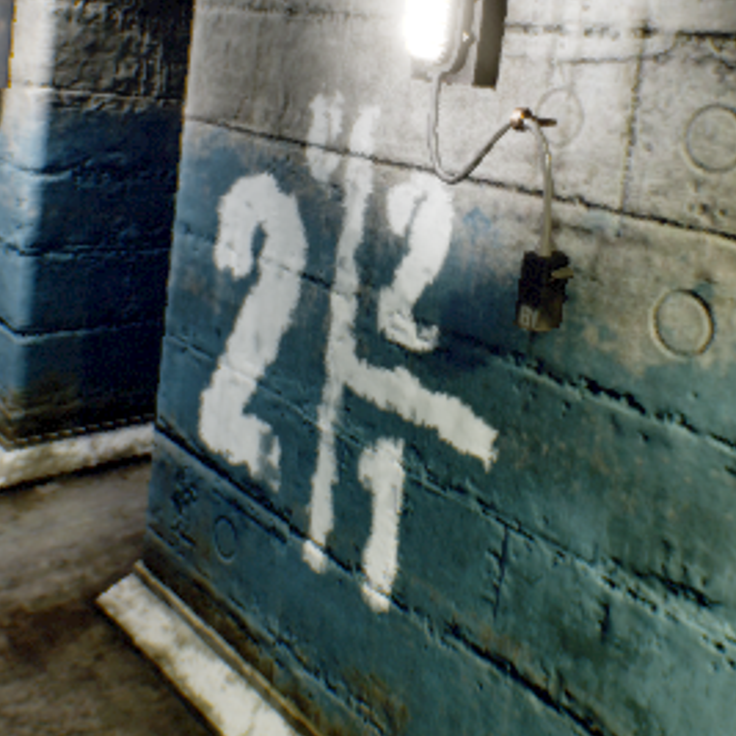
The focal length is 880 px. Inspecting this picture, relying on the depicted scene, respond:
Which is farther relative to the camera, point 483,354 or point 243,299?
point 243,299

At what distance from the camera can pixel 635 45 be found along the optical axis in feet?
4.87

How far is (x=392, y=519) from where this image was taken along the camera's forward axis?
7.07 ft

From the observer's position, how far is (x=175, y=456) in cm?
287

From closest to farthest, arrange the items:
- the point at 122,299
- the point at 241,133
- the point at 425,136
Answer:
1. the point at 425,136
2. the point at 241,133
3. the point at 122,299

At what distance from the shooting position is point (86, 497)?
12.5 ft

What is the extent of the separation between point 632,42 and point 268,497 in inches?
61.3

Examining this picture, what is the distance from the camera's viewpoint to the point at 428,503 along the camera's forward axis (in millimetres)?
2059

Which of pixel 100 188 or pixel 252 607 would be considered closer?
pixel 252 607

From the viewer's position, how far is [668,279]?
152cm

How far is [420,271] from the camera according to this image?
6.49 ft

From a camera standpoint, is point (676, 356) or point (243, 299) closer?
point (676, 356)

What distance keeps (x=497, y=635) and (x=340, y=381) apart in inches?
26.4

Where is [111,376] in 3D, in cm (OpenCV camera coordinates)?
(-110, -1, 404)

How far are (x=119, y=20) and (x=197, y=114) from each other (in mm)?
1226

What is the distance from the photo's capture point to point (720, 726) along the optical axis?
63.0 inches

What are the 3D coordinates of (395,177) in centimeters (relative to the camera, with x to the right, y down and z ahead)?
(7, -45, 199)

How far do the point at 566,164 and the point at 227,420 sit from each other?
53.5 inches

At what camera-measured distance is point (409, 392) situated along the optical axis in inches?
81.0

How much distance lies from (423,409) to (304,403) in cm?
43

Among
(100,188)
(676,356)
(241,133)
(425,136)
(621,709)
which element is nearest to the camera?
(676,356)

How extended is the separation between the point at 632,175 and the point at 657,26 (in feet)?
0.89

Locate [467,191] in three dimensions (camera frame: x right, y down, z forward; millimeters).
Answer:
(215, -382, 1839)
